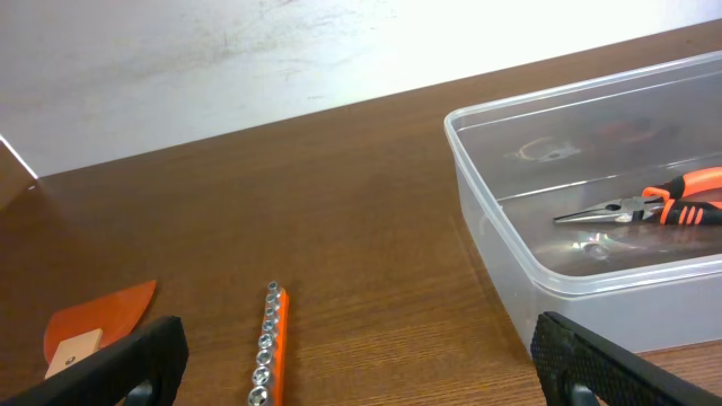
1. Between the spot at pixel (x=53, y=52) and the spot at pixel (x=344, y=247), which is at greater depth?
the spot at pixel (x=53, y=52)
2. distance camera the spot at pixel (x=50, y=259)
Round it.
44 cm
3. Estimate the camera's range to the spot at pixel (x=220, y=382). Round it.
27 cm
